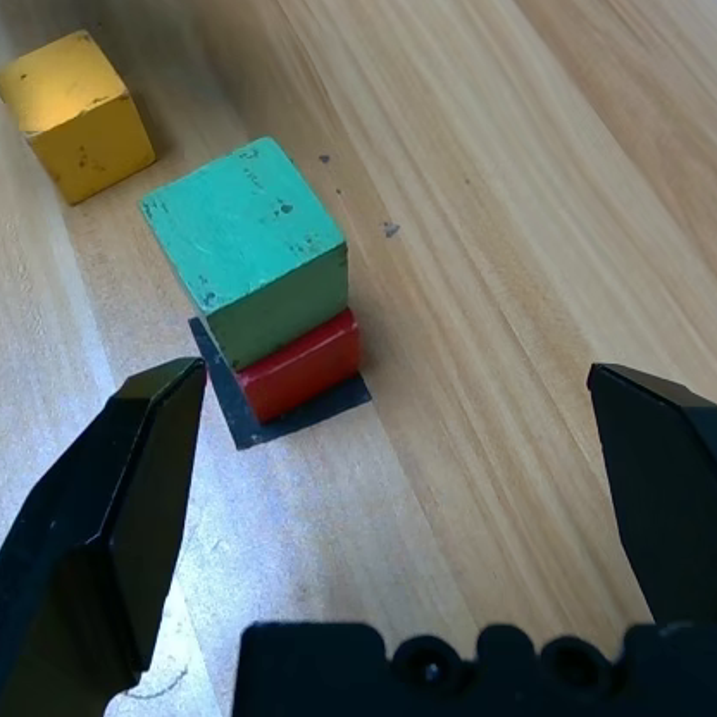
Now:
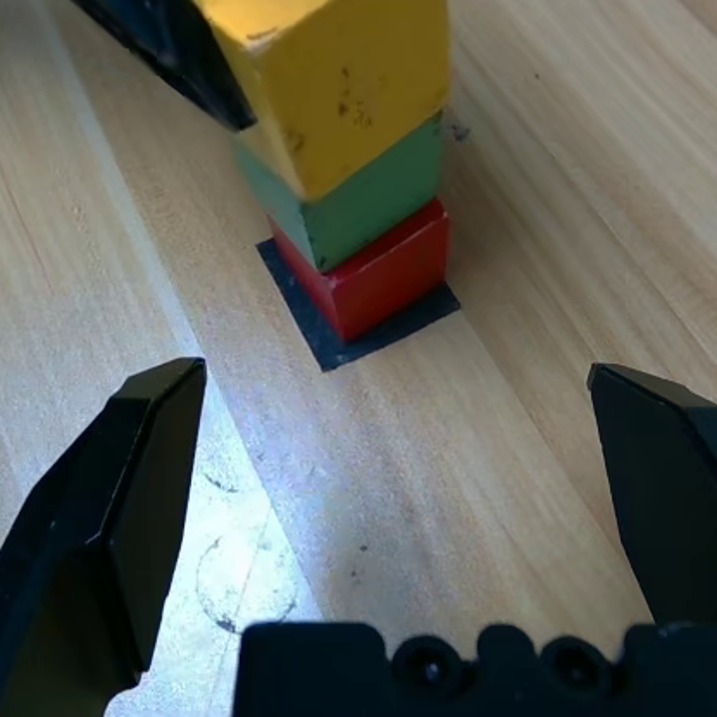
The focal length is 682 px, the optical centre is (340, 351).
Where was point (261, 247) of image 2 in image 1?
[192, 322]
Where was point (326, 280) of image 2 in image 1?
[239, 377]
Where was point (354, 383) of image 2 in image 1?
[264, 463]
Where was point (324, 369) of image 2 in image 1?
[239, 447]
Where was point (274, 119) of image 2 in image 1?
moved
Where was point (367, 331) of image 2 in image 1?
[283, 414]
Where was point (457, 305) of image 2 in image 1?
[368, 397]
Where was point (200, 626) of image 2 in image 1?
hidden
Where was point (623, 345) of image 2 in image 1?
[513, 447]
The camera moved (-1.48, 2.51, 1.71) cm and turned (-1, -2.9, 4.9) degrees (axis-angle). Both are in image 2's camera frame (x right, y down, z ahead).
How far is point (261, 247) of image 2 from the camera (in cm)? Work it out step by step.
In image 1: (192, 322)
Lens distortion: small
With the camera's turn undone = (192, 322) rotated by (1, 2.9, -4.9) degrees = (225, 322)
Disparity in y = 322 - 247 = 75 px
Pixels from centre = 322 - 351 = -29 px
Depth = (focal length × move down - pixels from centre × move ahead) / disparity = (682 × 2.51 - (-29) × 1.71) / 75 = (1711.82 - (-49.59)) / 75 = 1761.41 / 75 = 23.5 cm
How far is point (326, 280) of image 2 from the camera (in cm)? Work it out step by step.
In image 1: (239, 377)
Lens distortion: small
With the camera's turn undone = (239, 377) rotated by (1, 2.9, -4.9) degrees = (276, 372)
Disparity in y = 372 - 280 = 92 px
Pixels from centre = 372 - 351 = 21 px
Depth = (focal length × move down - pixels from centre × move ahead) / disparity = (682 × 2.51 - 21 × 1.71) / 92 = (1711.82 - 35.91) / 92 = 1675.91 / 92 = 18.2 cm
